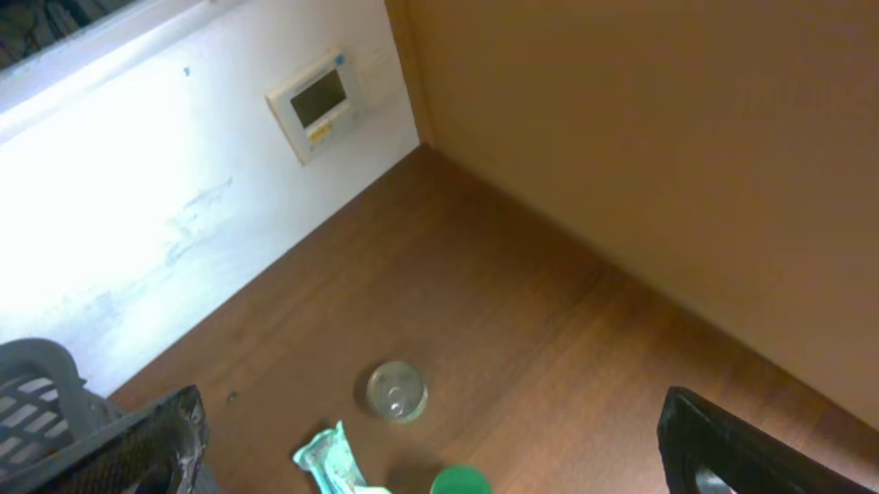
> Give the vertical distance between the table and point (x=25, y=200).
Its height is 0.308m.
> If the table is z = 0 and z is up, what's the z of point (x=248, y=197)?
It's 0.145m up.
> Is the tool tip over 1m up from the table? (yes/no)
No.
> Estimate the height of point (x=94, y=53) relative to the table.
Its height is 0.391m.
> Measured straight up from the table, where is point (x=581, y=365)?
Its height is 0.000m.
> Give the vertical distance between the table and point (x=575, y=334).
Its height is 0.000m.
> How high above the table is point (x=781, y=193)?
Its height is 0.246m.
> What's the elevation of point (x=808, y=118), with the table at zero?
Its height is 0.327m.
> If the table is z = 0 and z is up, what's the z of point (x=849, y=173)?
It's 0.294m up.
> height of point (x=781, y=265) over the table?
It's 0.162m up.
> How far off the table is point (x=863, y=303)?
Its height is 0.168m.
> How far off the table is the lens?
The camera is at 0.602m.
